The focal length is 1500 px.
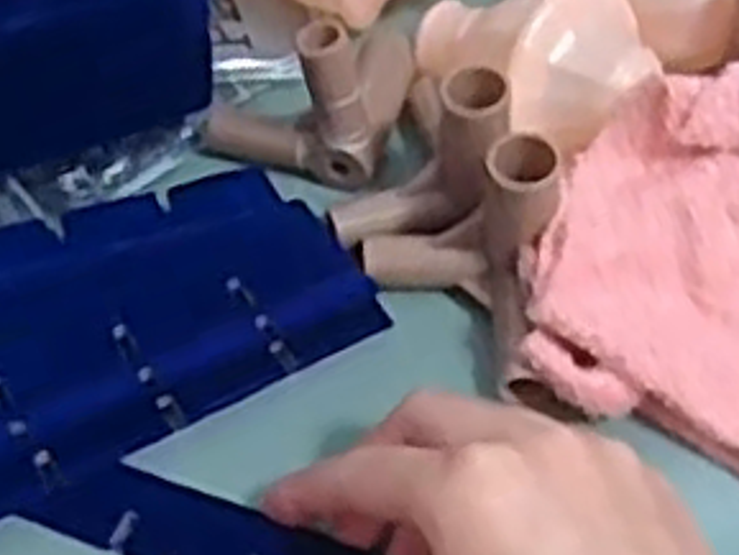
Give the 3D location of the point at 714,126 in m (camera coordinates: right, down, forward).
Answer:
(0.091, -0.040, 0.406)

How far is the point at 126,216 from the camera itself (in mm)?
418

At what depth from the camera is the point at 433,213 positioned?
0.427 meters

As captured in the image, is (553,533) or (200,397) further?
(200,397)

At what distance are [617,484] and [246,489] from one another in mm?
108

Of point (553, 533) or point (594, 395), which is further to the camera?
point (594, 395)

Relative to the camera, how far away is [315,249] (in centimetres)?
42.0

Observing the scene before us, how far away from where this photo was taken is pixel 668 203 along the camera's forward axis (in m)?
0.408

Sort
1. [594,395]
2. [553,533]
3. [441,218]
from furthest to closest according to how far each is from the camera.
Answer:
[441,218] → [594,395] → [553,533]

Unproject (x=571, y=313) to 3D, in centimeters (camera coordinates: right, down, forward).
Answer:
(5.1, 0.9, 38.6)

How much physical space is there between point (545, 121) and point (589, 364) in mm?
72

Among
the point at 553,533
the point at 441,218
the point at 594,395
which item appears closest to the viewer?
the point at 553,533

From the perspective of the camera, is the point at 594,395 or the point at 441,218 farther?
the point at 441,218

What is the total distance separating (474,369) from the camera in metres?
0.408

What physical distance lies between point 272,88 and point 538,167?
0.113 meters

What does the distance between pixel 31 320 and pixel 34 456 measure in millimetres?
36

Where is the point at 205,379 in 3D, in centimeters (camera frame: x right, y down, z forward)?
(-4.4, 2.8, 40.3)

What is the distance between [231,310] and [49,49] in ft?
0.305

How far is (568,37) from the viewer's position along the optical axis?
422mm

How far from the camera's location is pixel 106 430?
39.4 centimetres

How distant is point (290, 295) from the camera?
0.413 m

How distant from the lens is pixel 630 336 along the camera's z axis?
388mm

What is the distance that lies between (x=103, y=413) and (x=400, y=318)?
0.086 meters
